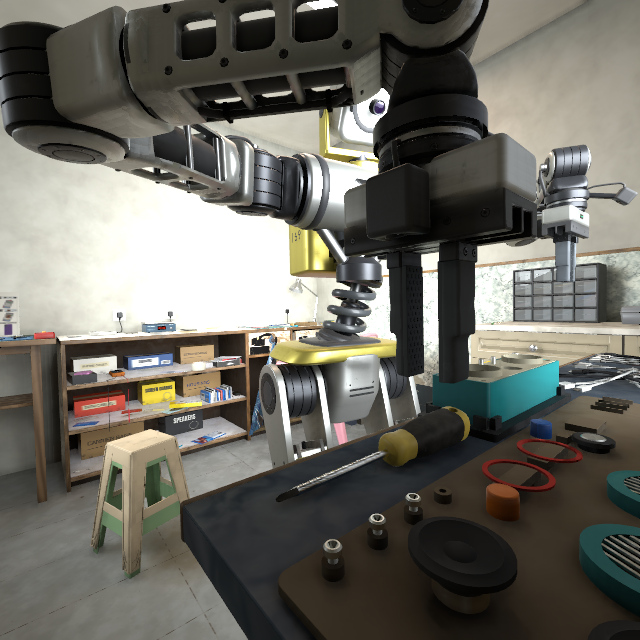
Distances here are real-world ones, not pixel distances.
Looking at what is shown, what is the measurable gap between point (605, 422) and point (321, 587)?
34.7 centimetres

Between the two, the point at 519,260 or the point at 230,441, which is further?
the point at 230,441

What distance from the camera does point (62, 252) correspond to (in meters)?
2.302

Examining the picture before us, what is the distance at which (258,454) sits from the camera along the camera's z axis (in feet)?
7.759

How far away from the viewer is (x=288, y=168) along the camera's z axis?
1.861ft

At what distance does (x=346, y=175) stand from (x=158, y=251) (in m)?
2.481

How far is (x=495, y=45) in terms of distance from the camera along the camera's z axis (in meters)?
2.133

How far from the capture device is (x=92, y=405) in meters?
2.211

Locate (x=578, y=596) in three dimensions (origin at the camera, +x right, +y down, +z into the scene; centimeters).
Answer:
(11.2, 12.0, 14.9)

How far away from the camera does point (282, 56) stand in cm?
20.7

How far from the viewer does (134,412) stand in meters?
2.254

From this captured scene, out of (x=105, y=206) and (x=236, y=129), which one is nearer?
(x=105, y=206)

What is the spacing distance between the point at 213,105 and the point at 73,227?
2.650 metres

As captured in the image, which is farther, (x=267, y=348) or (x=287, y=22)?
(x=267, y=348)

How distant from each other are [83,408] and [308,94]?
254.2cm

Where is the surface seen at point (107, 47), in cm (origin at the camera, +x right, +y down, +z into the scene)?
(-13.8, -17.7, 22.4)

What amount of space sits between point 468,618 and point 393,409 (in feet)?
2.370

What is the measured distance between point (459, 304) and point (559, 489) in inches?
6.05

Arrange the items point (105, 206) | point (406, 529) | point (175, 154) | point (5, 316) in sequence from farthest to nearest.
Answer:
point (105, 206), point (5, 316), point (175, 154), point (406, 529)

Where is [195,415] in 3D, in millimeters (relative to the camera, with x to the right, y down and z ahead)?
(-962, 738, 2663)

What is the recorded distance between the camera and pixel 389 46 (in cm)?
20.2

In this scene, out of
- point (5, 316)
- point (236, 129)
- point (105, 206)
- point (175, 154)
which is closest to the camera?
point (175, 154)

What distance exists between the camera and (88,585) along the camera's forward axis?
125.5 cm
